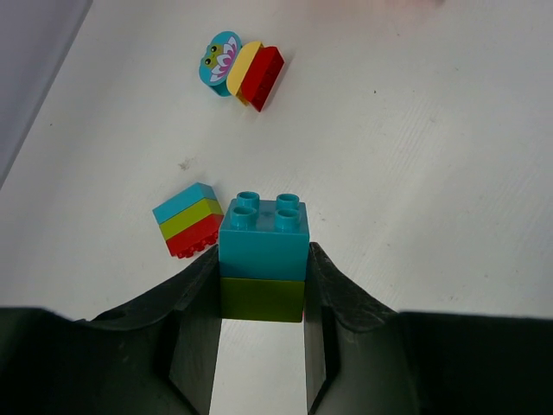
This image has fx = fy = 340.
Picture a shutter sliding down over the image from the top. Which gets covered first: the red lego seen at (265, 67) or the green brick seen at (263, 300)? the red lego
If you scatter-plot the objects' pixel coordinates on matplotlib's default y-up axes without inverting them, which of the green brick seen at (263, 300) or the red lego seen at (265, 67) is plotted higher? the green brick
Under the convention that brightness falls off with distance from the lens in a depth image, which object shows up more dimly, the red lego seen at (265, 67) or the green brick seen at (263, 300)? the red lego
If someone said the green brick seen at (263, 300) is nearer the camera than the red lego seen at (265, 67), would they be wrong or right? right
